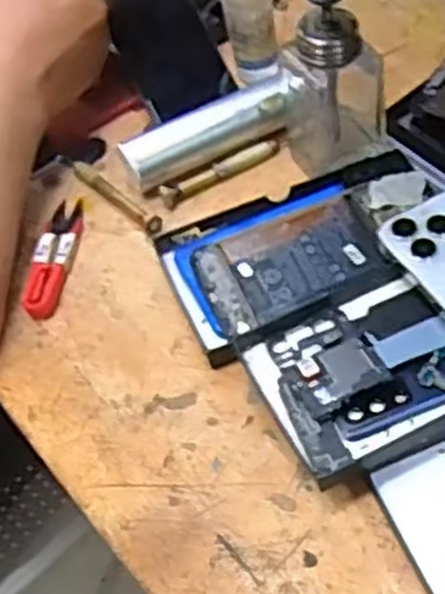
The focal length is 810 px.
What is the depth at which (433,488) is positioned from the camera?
0.404 metres

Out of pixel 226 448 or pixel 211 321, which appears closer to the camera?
pixel 226 448

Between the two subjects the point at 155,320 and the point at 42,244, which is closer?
the point at 155,320

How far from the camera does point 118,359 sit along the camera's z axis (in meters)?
0.504

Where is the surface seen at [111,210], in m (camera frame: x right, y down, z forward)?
(-0.072, -0.055, 0.589)

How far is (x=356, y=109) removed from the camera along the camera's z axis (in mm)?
586

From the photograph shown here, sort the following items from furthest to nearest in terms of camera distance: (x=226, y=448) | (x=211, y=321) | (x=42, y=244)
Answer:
(x=42, y=244) > (x=211, y=321) > (x=226, y=448)

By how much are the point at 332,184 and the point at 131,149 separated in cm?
13.5

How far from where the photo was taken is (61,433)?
1.560 feet

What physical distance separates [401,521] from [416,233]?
6.57 inches

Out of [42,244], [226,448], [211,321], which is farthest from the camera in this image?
[42,244]

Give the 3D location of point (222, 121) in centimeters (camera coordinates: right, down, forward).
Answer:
(0.3, -11.5, 59.0)

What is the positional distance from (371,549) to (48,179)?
0.361m

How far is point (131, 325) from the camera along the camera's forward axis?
52.1 cm

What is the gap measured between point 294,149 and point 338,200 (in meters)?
0.079

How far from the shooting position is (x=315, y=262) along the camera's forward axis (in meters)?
0.497

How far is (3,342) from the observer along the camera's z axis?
1.735 ft

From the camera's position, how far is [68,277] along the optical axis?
55.3 centimetres

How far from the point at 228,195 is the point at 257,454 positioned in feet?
0.686

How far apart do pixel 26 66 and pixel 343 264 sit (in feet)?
0.790

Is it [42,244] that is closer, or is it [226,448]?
[226,448]

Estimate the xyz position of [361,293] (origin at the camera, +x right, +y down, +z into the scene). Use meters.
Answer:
(0.081, -0.002, 0.473)

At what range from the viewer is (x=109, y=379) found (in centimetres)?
49.5
